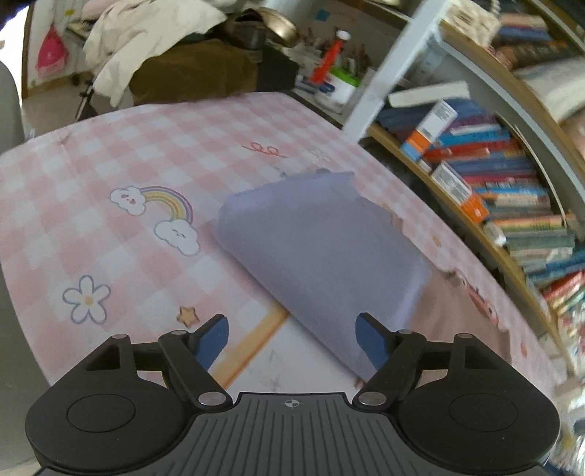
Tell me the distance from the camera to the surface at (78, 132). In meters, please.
~0.229 meters

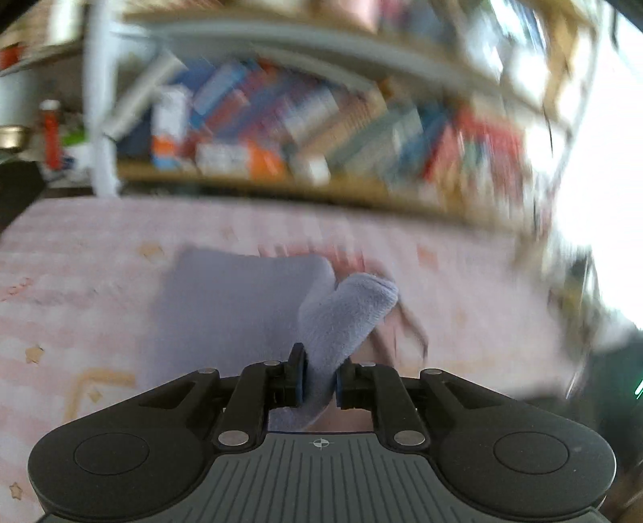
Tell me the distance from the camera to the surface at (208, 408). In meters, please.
~0.076 meters

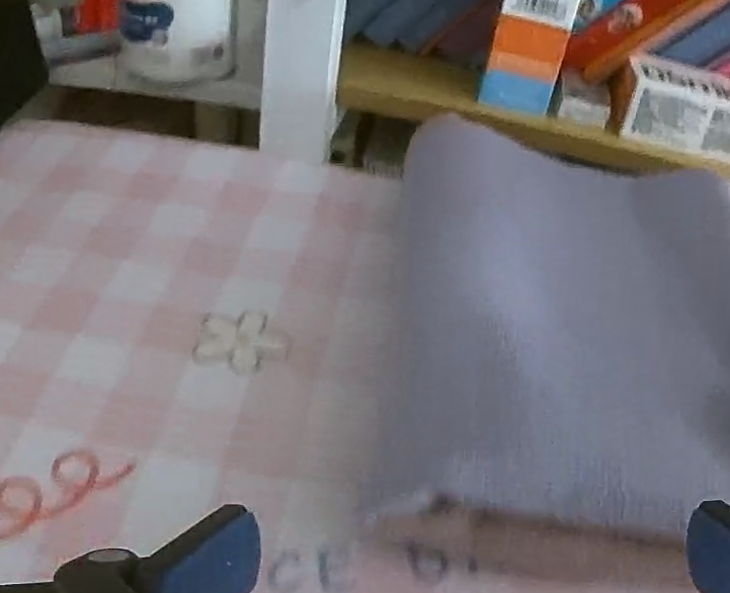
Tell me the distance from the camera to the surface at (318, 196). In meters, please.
~0.403 meters

